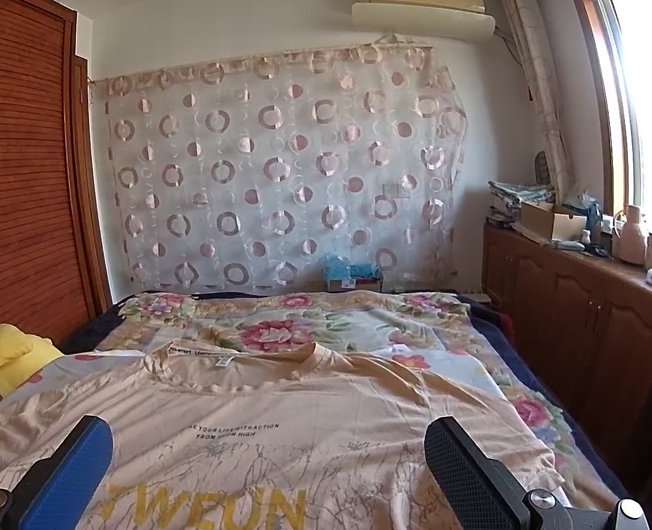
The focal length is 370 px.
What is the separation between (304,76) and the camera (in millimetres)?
1987

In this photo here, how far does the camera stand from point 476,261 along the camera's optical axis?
222.9cm

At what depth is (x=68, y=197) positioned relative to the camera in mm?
1159

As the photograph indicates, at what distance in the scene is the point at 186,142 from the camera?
80.21 inches

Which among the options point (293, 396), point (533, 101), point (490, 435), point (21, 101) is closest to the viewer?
point (490, 435)

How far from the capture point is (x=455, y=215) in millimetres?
2175

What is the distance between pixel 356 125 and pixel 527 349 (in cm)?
150.5

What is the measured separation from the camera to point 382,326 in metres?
1.263

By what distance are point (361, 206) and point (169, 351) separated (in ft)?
5.847

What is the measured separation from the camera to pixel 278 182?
212.2 cm

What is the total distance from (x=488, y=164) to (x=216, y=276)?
72.22 inches

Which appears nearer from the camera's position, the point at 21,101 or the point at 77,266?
the point at 21,101

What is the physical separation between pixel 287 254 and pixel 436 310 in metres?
1.070

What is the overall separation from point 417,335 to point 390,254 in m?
1.067

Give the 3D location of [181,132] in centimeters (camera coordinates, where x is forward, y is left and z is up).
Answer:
(202.1, 82.9, 82.2)

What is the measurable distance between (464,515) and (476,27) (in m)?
2.445

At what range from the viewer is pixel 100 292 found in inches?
53.54

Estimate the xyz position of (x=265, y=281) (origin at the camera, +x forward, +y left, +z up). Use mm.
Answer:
(2238, 365, -97)

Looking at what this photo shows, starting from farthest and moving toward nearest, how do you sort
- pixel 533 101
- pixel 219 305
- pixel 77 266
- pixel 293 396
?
pixel 533 101 > pixel 219 305 > pixel 77 266 > pixel 293 396

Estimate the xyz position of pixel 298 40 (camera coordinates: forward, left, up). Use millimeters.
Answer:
(1950, 109, 1359)

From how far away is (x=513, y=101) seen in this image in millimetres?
2033

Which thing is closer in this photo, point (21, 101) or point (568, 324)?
point (21, 101)

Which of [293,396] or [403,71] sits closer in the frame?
[293,396]
